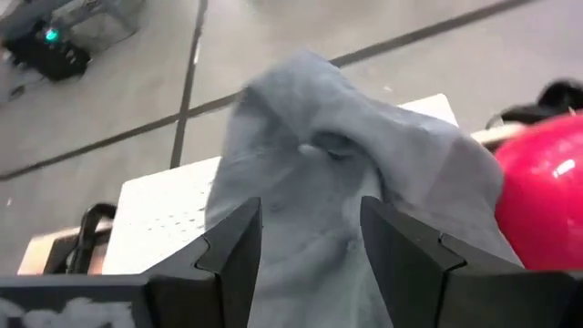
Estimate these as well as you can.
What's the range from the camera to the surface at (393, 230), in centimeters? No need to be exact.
8 cm

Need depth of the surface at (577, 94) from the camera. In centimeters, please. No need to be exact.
29 cm

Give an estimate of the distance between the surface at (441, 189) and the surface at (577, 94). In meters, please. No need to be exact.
0.28 m

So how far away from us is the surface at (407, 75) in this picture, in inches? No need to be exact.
54 in

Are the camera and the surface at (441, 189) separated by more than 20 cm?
No

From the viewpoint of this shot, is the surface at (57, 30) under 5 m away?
Yes

